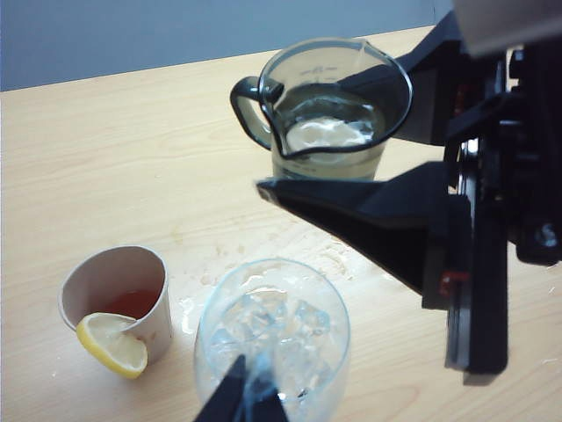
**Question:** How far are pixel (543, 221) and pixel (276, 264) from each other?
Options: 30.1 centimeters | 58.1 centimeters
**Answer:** 30.1 centimeters

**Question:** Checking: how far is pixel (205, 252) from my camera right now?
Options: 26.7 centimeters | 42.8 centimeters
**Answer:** 42.8 centimeters

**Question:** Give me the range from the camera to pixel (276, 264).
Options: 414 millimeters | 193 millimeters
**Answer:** 414 millimeters

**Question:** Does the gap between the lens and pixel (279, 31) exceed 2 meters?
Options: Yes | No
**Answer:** No

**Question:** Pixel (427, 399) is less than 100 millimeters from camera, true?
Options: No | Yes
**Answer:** No

